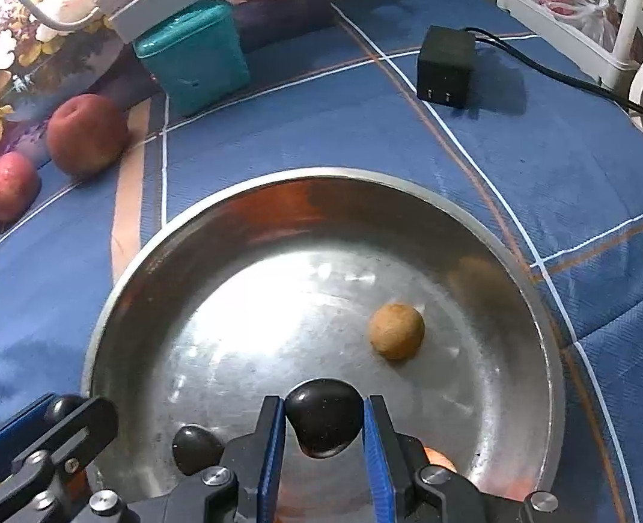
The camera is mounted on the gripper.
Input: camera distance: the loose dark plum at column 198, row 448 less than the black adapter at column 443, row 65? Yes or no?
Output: yes
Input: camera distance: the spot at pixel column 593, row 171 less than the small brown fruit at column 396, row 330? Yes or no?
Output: no
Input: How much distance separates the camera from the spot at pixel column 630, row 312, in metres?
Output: 0.154 metres
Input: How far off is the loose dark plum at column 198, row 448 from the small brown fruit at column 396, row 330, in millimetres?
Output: 105 millimetres
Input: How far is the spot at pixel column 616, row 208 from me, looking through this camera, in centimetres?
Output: 18.3 centimetres
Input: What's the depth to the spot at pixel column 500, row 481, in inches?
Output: 4.8 inches
